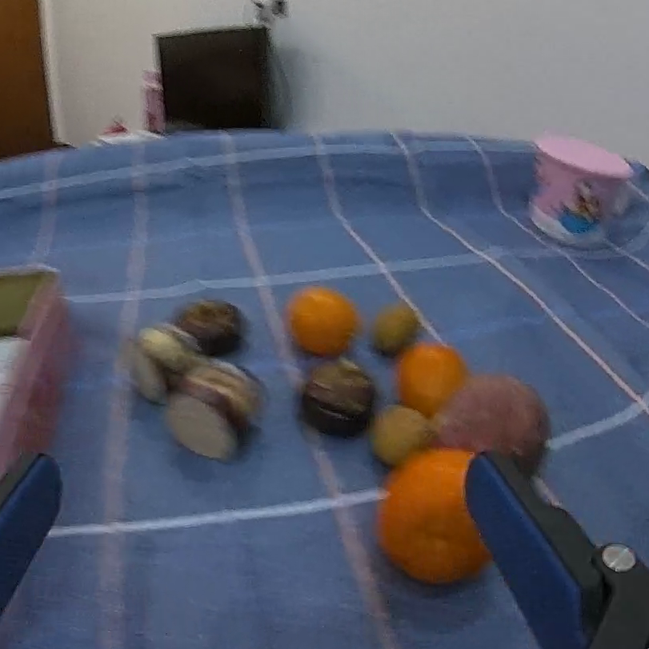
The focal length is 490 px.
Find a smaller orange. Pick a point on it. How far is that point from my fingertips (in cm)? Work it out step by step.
Where the fingertips would meet: pixel (260, 442), depth ~ 13.1 cm
Smaller orange: pixel (321, 314), depth ~ 25.0 cm
Ahead = object depth - fingertip depth = 25.0 - 13.1 = 11.9 cm
Right of the fingertips ~ 3.1 cm
Down from the fingertips ~ -3.5 cm
Total distance = sqrt(ahead**2 + right**2 + down**2) = sqrt(11.9**2 + 3.1**2 + (-3.5)**2) = 12.8 cm
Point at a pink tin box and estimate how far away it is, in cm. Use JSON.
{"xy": [583, 181], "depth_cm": 35.4}
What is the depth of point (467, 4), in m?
0.98
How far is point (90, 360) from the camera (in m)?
0.26
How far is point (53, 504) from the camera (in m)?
0.10
